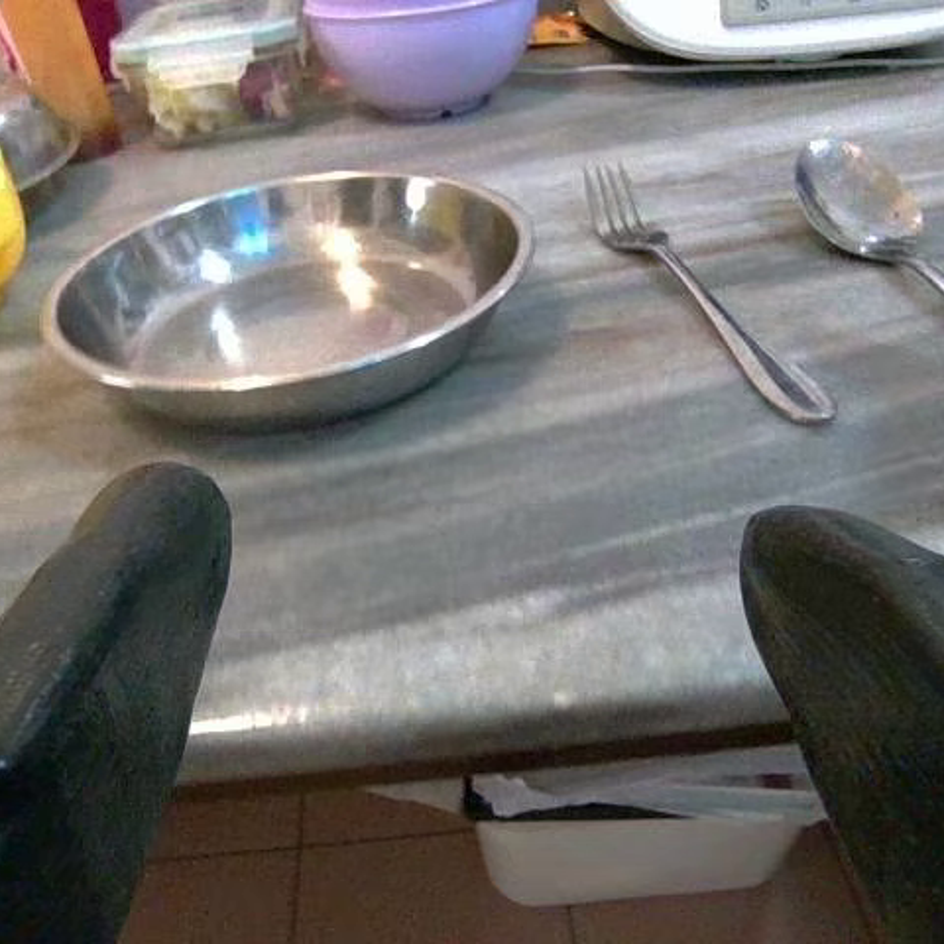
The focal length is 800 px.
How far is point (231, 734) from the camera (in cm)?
16.8
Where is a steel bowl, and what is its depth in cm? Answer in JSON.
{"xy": [303, 299], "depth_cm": 30.5}
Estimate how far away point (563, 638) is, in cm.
17.7
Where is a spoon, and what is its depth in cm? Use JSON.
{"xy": [858, 205], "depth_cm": 29.5}
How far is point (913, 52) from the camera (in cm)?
49.7
